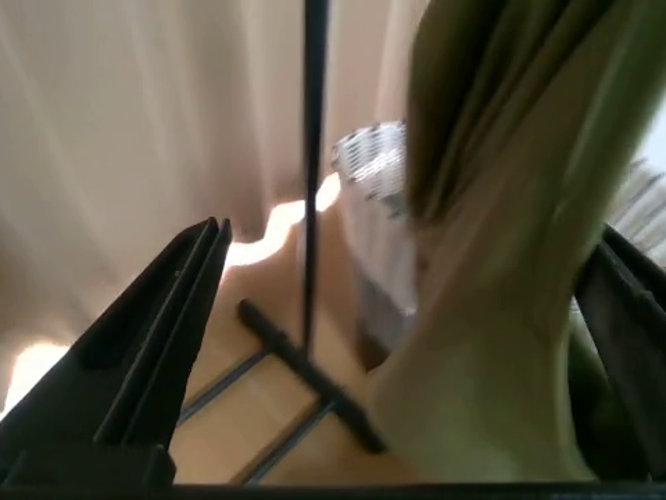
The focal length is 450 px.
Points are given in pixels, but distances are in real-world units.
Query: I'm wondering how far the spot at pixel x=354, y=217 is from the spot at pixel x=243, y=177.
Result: Approximately 31.9 cm.
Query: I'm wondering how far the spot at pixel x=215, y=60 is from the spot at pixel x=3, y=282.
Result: Approximately 40.5 cm.
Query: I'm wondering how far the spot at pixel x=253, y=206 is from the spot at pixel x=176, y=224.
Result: Approximately 15.4 cm.
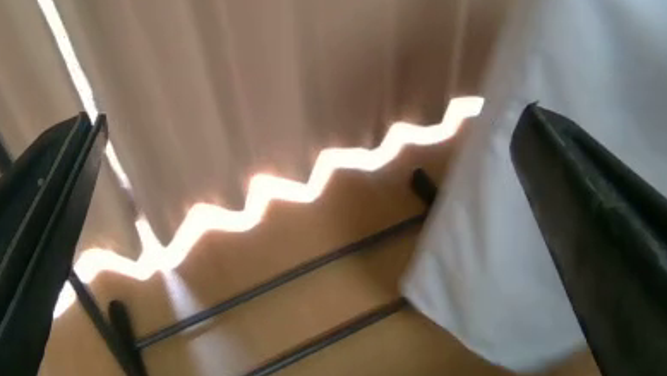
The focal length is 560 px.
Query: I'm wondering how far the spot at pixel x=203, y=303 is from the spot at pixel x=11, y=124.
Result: Approximately 53.8 cm.
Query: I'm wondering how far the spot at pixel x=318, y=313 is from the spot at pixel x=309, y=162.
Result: Approximately 32.5 cm.
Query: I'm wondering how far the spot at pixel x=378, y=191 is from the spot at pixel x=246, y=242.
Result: Approximately 33.7 cm.
